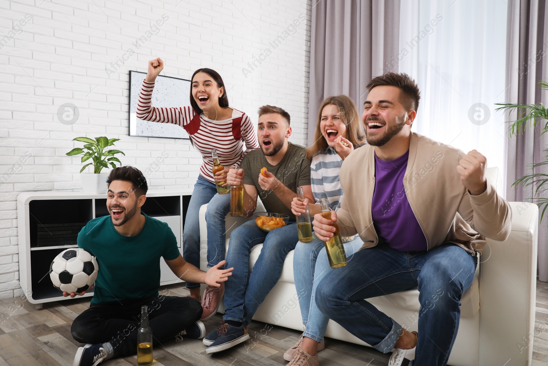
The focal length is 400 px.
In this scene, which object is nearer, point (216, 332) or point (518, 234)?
point (518, 234)

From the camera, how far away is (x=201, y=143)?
2.32 m

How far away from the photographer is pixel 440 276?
1.33 metres

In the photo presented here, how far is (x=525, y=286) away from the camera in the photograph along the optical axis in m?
1.48

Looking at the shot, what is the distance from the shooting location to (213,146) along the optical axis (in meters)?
2.31

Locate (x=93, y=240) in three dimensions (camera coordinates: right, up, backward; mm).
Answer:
(-796, -254, -1777)

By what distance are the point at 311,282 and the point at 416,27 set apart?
2.99 m

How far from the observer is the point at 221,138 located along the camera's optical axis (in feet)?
7.57

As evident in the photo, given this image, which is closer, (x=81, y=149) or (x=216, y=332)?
(x=216, y=332)

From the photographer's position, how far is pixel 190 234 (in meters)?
2.32

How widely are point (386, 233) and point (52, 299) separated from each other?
2.00 meters

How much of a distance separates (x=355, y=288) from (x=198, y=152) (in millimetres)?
2502

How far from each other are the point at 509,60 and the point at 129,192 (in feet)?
9.76

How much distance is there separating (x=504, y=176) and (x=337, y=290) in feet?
7.91

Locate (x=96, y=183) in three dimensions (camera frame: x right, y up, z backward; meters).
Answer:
(-1.17, 0.00, -2.65)

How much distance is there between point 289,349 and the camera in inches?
66.3

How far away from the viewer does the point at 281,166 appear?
2.15 m

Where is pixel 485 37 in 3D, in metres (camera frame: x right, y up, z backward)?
(1.74, 1.19, -3.31)

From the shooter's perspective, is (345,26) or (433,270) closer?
(433,270)

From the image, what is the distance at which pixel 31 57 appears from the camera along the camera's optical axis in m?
2.69

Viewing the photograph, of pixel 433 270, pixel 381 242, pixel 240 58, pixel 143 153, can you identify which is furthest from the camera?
pixel 240 58

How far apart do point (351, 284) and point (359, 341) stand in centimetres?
47

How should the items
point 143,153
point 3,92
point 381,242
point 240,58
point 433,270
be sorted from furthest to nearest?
point 240,58 > point 143,153 > point 3,92 > point 381,242 > point 433,270
